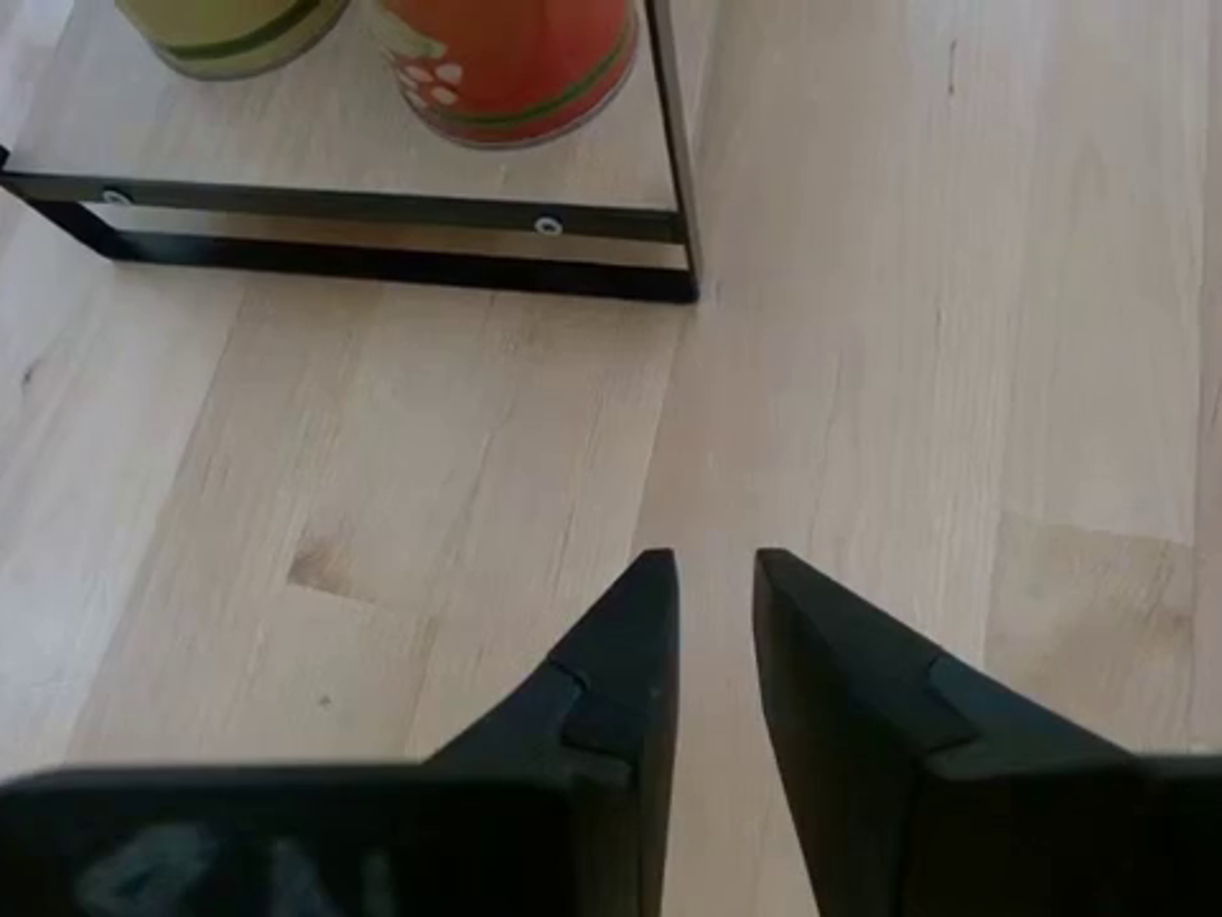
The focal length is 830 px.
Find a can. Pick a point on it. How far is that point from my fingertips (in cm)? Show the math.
Where the fingertips would meet: pixel (725, 596), depth ≈ 10.9 cm
Can: pixel (510, 67), depth ≈ 18.9 cm
Ahead = object depth - fingertip depth = 18.9 - 10.9 = 8.0 cm
Right of the fingertips ≈ -4.2 cm
Down from the fingertips ≈ -10.8 cm
Straight-line distance = √(ahead² + right² + down²) = √(8.0² + (-4.2)² + (-10.8)²) = 14.1 cm
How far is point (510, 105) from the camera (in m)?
0.199
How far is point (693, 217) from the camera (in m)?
0.211
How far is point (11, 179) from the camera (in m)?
0.233
